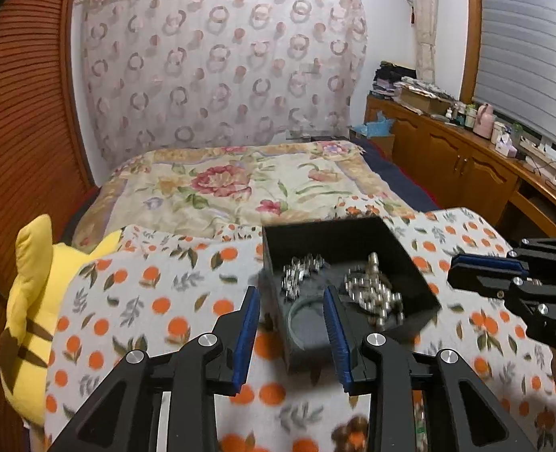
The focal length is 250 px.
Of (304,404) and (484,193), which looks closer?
(304,404)

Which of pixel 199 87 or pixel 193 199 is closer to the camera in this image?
pixel 193 199

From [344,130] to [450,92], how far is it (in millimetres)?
1035

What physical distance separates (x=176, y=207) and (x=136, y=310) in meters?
0.689

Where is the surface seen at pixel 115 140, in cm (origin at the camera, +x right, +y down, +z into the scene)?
(-134.3, -70.0, 162.3)

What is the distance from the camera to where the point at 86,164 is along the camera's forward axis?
908mm

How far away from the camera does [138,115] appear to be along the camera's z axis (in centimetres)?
157.4

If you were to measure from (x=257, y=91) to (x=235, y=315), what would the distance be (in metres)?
1.978

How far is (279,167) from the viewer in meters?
1.118

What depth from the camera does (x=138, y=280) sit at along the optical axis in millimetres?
247

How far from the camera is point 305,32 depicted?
4.877 ft

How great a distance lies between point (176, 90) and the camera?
1559 millimetres

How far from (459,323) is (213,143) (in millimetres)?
2014

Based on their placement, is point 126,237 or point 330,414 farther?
point 126,237

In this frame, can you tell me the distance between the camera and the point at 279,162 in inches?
45.57

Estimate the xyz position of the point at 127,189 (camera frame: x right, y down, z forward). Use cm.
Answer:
(-62.5, -15.3, 87.7)

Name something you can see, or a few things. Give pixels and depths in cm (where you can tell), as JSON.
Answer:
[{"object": "black jewelry box", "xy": [377, 235], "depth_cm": 25.2}, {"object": "floral quilt", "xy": [233, 183], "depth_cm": 99.7}, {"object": "jeweled silver hair comb", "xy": [302, 269], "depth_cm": 25.4}, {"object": "yellow plush toy", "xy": [27, 279]}, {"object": "cloth", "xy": [152, 300], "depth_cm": 22.8}, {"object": "green bangle", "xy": [306, 319]}]

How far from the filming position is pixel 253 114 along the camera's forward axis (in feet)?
6.051
